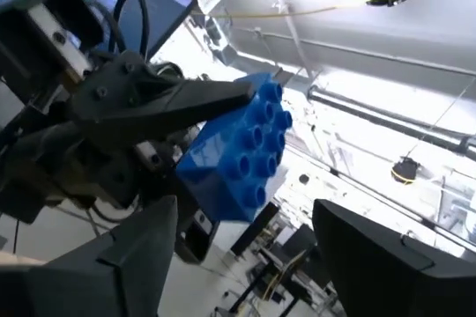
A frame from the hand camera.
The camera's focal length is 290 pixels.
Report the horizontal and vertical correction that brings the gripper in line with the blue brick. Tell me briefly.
Go 0.007 metres to the left and 0.017 metres up.
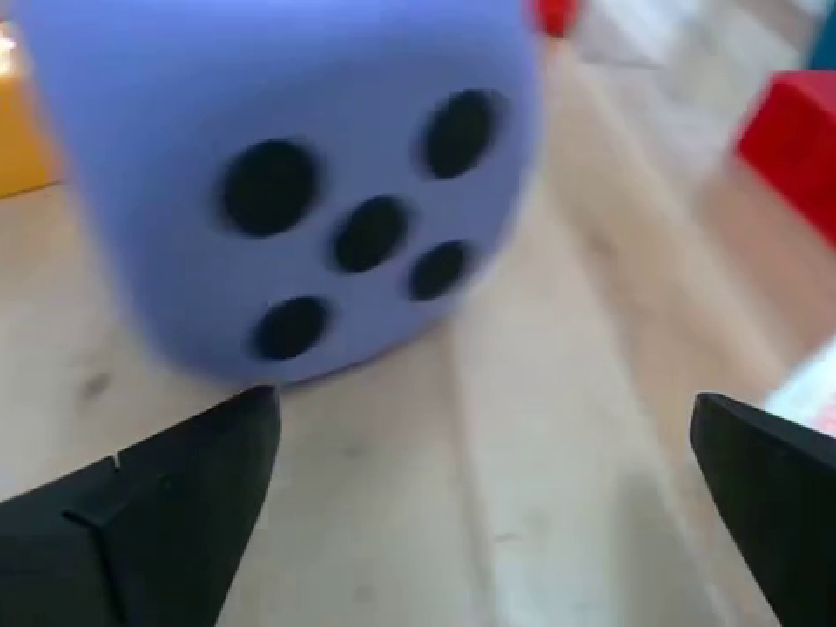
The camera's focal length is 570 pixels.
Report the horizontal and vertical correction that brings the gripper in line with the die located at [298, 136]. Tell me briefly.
Go 0.029 metres to the left and 0.052 metres up.
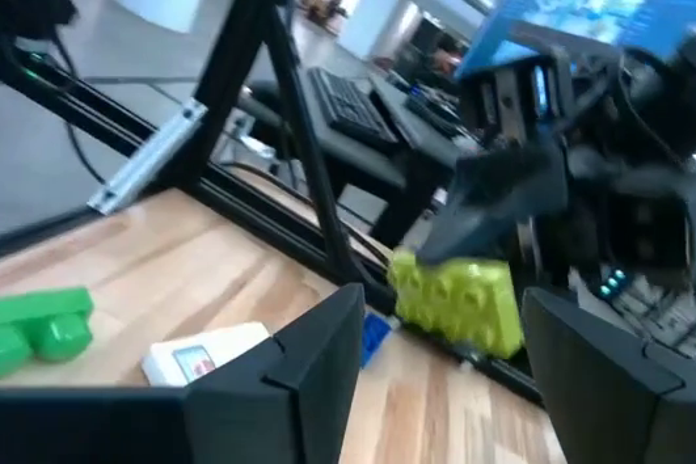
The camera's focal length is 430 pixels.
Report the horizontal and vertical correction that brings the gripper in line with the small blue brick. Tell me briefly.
Go 0.042 metres to the left and 0.204 metres down.
